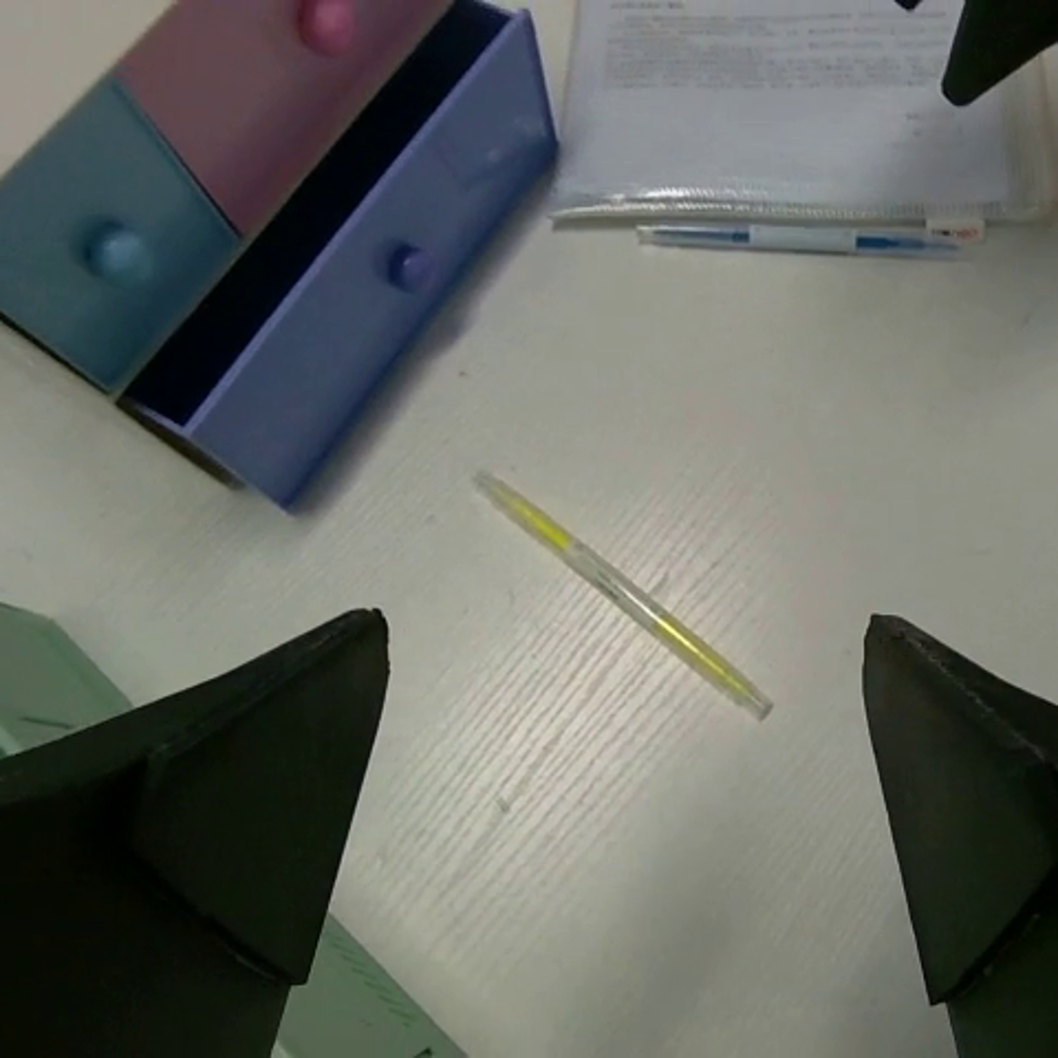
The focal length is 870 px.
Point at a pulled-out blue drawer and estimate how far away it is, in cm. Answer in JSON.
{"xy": [263, 375], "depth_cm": 32.1}
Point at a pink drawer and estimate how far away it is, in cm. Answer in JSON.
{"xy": [250, 82], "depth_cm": 29.3}
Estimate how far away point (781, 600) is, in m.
0.344
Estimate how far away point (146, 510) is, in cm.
37.7
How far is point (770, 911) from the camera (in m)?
0.307
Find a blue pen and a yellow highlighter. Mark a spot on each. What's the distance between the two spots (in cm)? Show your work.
Blue pen: pixel (704, 236), depth ≈ 40.4 cm
Yellow highlighter: pixel (514, 505), depth ≈ 36.6 cm
Gap across the image ≈ 15.2 cm
Depth gap = 40.4 - 36.6 = 3.8 cm
Straight-line distance = √(gap across the image² + depth gap²) = √(15.2² + 3.8²) = 15.7 cm
